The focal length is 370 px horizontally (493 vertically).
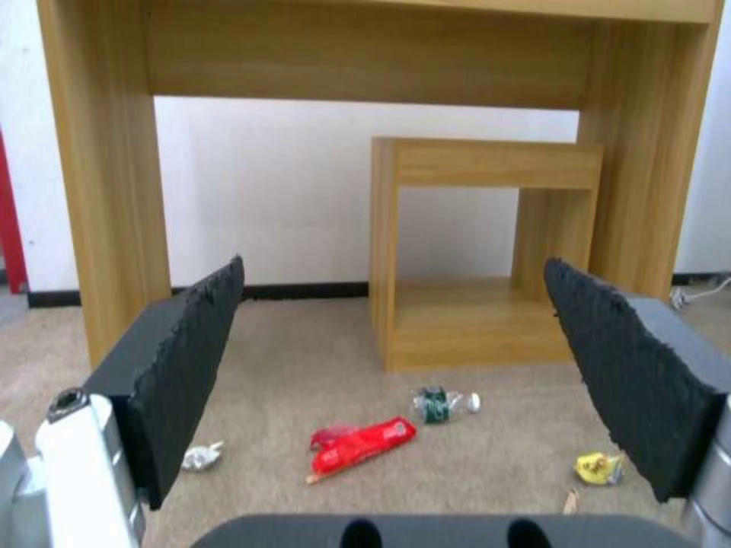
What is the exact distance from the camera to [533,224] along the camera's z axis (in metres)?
1.266

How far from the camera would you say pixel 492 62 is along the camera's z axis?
3.565 feet

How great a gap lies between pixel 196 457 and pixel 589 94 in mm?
1285

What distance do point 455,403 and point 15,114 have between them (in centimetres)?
152.7

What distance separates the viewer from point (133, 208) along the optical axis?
35.06 inches

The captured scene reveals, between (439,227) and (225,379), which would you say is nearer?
(225,379)

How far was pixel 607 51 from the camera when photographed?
41.45 inches

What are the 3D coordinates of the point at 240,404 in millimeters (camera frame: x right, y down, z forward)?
(-305, 238, 880)

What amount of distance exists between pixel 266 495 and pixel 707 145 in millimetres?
1976

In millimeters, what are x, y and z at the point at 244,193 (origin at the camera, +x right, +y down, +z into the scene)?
(-450, -217, 1348)

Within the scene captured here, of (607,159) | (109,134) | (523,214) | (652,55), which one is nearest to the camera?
(109,134)

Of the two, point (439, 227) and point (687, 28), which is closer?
point (687, 28)

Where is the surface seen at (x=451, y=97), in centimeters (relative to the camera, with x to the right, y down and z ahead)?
(25.0, -39.3, 109.6)

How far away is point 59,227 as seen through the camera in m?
1.275

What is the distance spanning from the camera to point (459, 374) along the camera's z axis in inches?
39.62

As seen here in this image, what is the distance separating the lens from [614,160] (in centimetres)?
103.3

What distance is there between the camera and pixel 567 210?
3.584 feet

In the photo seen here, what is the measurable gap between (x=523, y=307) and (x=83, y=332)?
1403 millimetres

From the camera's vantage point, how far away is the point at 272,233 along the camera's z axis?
4.544ft

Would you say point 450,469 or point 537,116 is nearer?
point 450,469

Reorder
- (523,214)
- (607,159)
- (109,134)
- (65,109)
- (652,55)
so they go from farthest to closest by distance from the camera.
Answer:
(523,214) → (607,159) → (652,55) → (109,134) → (65,109)

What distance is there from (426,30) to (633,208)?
2.190 ft

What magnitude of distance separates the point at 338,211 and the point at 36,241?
1056 mm
